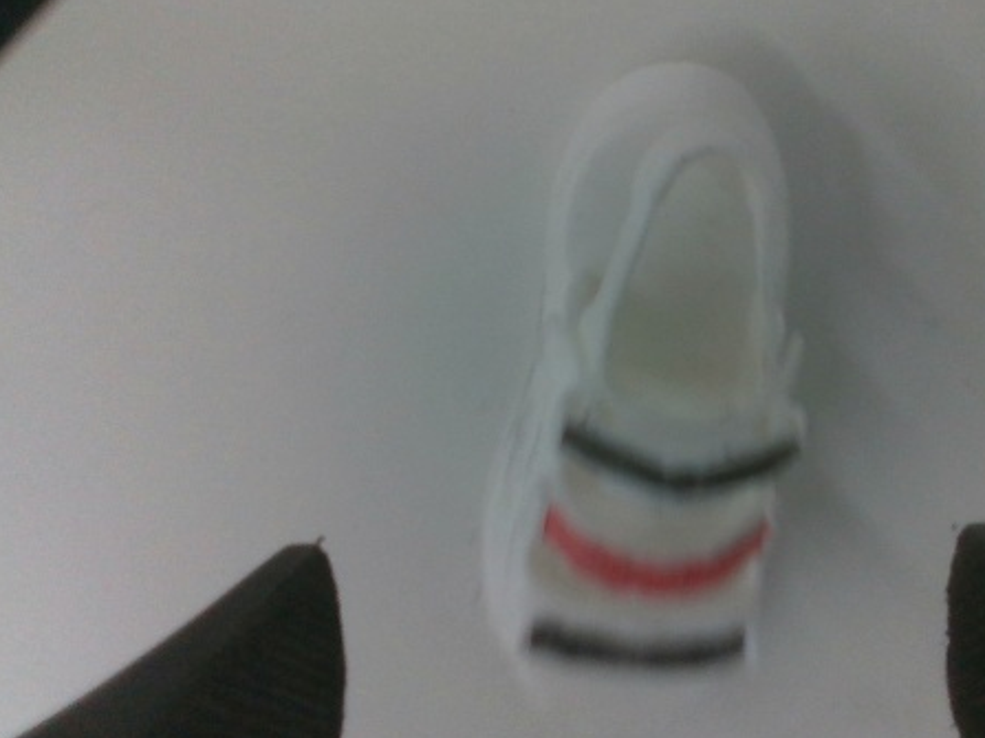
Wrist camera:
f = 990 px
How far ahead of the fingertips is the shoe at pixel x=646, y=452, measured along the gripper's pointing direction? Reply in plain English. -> 5 cm forward.
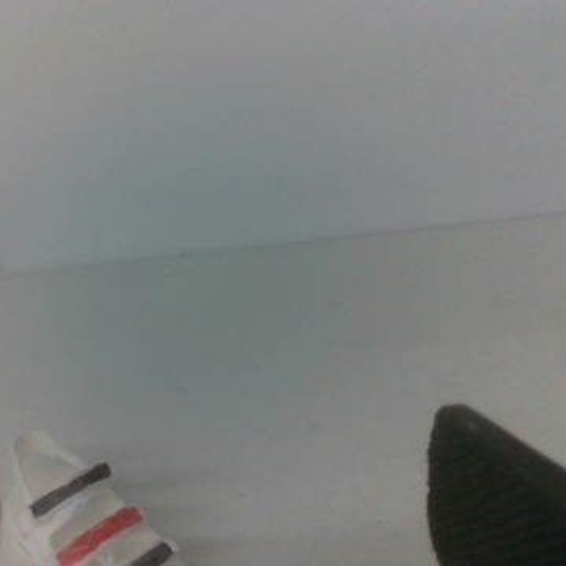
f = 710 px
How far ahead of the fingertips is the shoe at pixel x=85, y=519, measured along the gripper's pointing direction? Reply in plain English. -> 14 cm forward.
